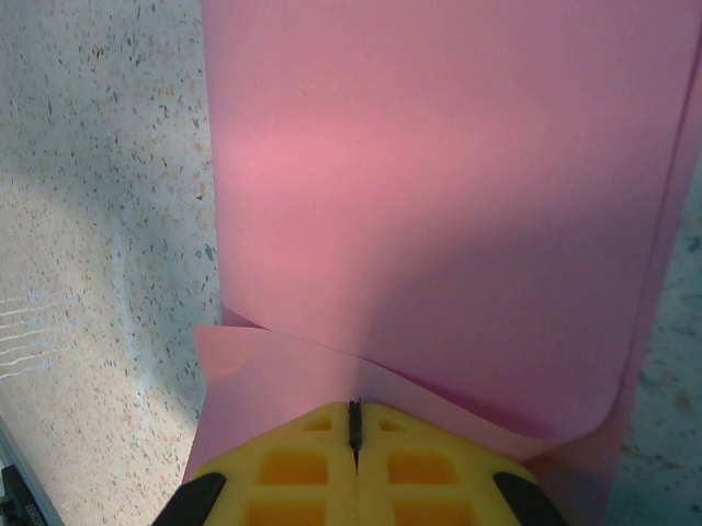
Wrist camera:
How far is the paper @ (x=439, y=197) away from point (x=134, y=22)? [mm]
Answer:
119 mm
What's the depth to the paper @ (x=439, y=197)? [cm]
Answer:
7.4 cm
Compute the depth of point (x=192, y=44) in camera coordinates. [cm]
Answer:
11.4 cm
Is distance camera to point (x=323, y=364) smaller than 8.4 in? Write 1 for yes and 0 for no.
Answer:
1
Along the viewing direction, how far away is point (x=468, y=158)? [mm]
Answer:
70 mm
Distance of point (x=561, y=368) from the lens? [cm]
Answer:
6.6 cm
